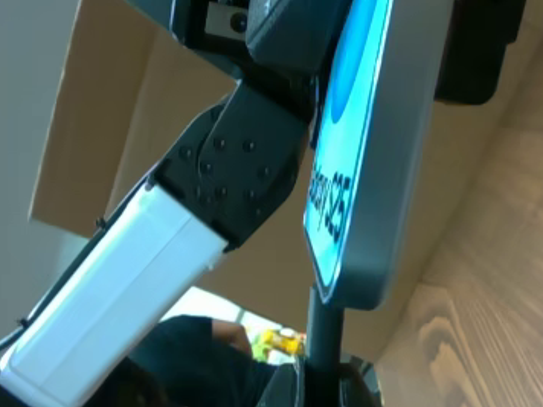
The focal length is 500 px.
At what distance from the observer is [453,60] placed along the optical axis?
0.442ft

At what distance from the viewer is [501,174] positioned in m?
0.737

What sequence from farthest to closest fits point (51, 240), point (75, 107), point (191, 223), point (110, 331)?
point (51, 240) > point (75, 107) > point (110, 331) > point (191, 223)

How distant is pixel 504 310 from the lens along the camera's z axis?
57.9 centimetres

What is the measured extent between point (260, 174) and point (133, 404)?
22.9 cm

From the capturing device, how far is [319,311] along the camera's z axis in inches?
3.58

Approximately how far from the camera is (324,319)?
0.090 m

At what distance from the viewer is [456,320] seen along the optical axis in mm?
693

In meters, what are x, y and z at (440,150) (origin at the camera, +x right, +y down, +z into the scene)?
(0.298, -0.094, 0.849)

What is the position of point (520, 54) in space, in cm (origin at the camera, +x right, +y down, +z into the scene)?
(42.2, -25.3, 79.6)

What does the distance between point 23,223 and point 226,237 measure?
301.9cm

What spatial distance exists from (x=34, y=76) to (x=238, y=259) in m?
2.328

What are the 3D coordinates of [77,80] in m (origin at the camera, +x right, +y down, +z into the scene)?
(-0.354, -0.227, 0.945)

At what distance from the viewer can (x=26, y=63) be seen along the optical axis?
2763mm

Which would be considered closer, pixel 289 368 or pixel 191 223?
pixel 289 368

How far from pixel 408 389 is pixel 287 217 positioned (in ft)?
1.166

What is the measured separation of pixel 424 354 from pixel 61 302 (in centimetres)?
61.0

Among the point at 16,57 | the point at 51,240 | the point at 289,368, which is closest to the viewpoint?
the point at 289,368

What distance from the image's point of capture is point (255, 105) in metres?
0.228

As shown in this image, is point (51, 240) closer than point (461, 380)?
No

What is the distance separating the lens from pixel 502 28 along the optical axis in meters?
0.135

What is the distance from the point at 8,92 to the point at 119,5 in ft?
7.343

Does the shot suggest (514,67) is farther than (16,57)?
No
